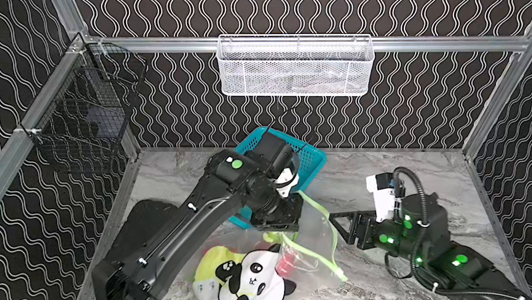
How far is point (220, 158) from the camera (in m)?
0.54
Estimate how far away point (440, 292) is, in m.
0.55
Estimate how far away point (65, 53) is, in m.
0.89
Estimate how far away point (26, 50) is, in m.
0.76
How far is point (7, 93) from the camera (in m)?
0.70
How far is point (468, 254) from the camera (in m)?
0.56
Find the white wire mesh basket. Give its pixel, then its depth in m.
(261, 65), 1.042 m
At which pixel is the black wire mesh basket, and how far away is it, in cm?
(82, 118), 96.6 cm
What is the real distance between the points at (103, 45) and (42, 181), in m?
0.39
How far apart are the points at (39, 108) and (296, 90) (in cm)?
58.9
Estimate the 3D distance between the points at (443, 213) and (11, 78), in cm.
85.8
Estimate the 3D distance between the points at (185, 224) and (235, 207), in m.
0.08
